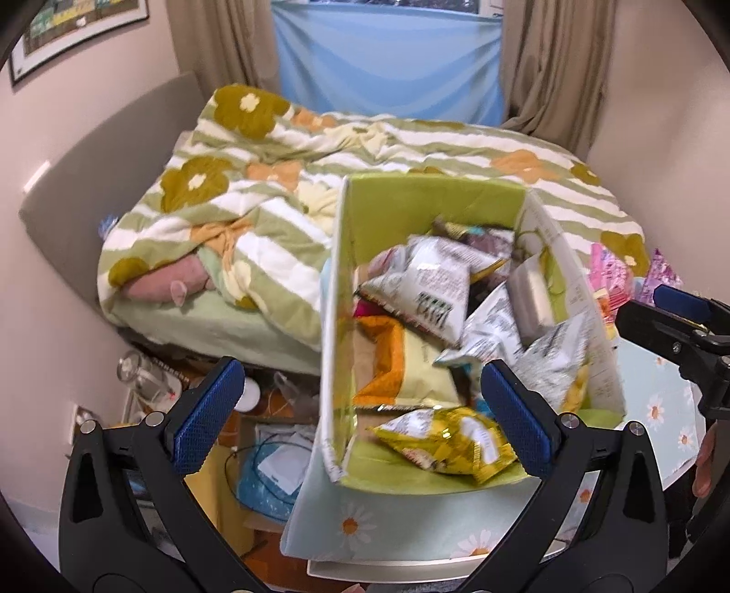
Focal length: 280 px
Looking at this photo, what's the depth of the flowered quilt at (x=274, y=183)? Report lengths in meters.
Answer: 0.758 meters
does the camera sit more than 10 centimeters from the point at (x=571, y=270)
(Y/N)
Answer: Y
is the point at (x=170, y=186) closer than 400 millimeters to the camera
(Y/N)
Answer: N
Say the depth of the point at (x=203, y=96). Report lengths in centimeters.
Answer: 104.1 centimeters
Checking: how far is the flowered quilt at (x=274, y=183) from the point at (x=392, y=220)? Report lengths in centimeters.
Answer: 55.1 centimeters
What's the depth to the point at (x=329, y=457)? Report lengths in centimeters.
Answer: 14.4 centimeters
